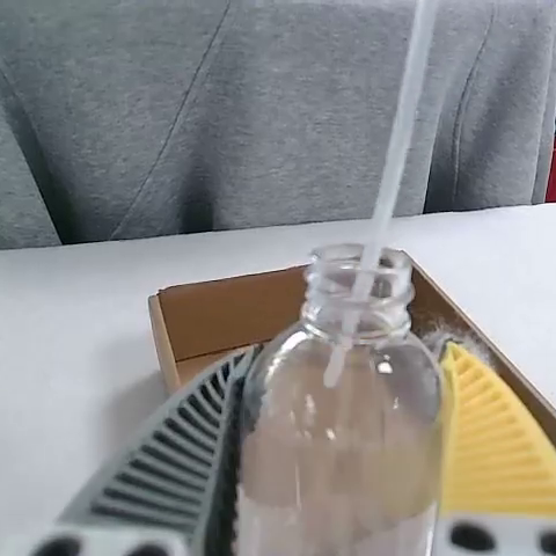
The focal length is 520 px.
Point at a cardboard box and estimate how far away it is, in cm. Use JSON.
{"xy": [203, 321], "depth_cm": 32.1}
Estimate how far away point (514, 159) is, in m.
0.500
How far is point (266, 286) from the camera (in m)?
0.324
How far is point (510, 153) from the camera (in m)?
0.496
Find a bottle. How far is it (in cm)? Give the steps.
Position in the image: (342, 460)
Opposite edges: (243, 399), (441, 403)
Size in the image = sqrt((441 - 243)^2 + (403 - 399)^2) = 198 px
True size: about 3.9 cm
Distance = focal length * true size / size in the image = 520 * 3.9 / 198 = 10.2 cm
